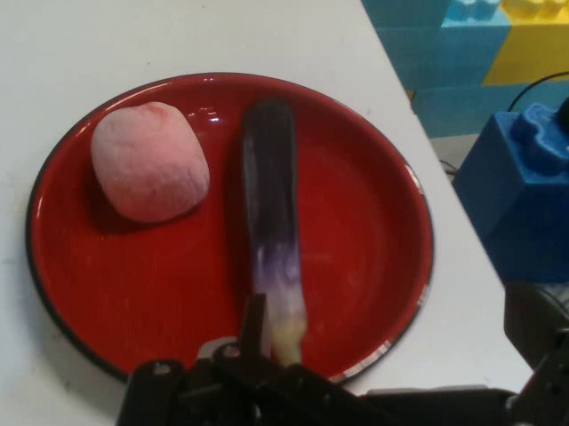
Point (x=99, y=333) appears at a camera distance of 28.6 centimeters.
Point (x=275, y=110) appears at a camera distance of 37.4 centimeters.
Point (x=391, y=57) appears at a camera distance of 102.6 centimeters.
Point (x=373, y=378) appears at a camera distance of 31.0 centimeters.
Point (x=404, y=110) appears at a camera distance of 45.9 centimeters.
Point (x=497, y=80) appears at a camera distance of 114.8 centimeters.
